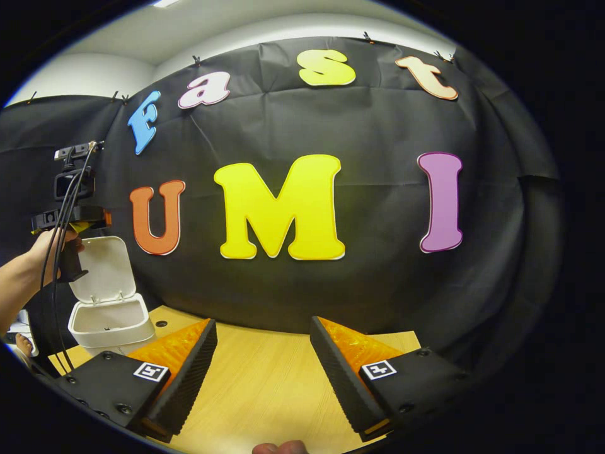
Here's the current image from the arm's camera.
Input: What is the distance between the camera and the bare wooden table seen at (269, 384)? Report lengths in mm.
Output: approx. 380 millimetres
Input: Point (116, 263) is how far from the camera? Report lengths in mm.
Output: approx. 353 millimetres
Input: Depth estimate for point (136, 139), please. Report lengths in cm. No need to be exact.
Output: approx. 57 centimetres
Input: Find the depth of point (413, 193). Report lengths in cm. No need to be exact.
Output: approx. 47 centimetres
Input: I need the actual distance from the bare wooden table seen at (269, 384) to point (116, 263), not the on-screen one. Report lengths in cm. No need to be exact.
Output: approx. 57 centimetres
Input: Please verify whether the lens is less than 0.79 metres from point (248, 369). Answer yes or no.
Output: yes
